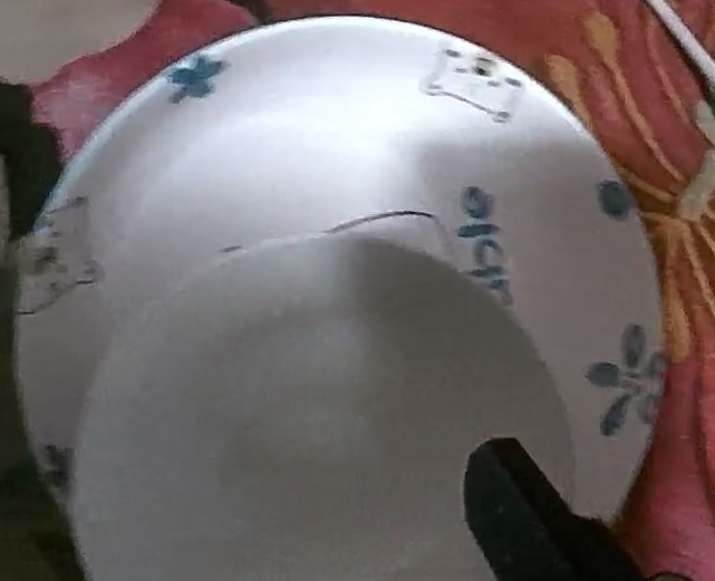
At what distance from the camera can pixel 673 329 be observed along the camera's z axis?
24.8 centimetres

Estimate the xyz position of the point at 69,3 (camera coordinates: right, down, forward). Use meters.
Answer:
(-0.116, -0.121, 0.251)

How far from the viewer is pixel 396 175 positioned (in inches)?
8.56

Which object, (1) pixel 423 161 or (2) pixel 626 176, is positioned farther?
(2) pixel 626 176

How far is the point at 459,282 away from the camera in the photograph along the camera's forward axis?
0.469 ft

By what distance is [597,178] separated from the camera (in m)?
0.20

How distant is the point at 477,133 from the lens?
215mm

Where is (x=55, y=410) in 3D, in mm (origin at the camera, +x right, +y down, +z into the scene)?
(-81, 34, 172)

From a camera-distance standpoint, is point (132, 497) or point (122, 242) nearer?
point (132, 497)

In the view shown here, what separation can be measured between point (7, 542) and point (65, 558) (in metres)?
0.02

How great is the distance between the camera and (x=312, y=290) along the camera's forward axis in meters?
0.15

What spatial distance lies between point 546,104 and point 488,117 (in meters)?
0.02

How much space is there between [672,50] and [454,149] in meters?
0.14

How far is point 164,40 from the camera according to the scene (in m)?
0.25

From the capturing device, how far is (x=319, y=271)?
0.15 meters

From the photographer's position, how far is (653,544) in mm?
235

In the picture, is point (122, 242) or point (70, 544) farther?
point (70, 544)

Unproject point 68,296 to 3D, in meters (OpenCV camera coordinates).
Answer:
(-0.081, 0.002, 0.182)

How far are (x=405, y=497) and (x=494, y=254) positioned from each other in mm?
92

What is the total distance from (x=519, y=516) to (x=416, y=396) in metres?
0.05

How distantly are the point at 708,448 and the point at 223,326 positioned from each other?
0.20m

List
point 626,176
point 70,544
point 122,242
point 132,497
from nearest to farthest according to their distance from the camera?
1. point 132,497
2. point 122,242
3. point 70,544
4. point 626,176

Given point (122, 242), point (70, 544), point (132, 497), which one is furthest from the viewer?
point (70, 544)
